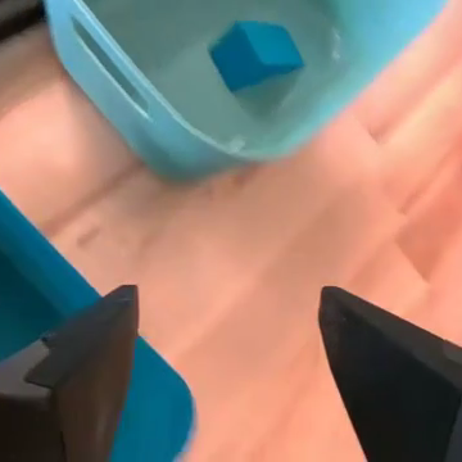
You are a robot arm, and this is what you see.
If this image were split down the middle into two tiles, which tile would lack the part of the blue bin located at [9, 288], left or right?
right

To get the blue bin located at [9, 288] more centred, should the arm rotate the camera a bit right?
no

